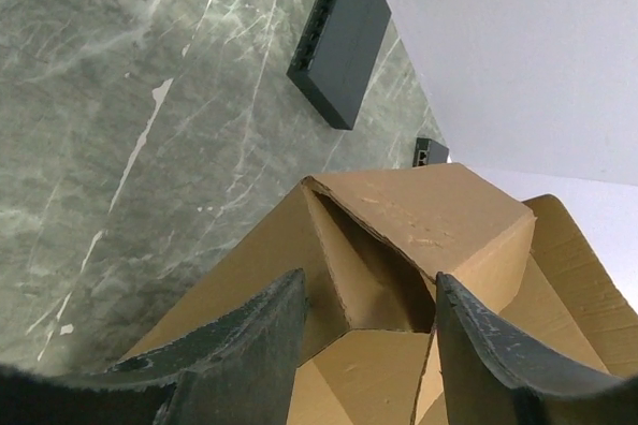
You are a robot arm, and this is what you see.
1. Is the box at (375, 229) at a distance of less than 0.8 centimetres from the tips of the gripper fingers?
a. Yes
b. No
b. No
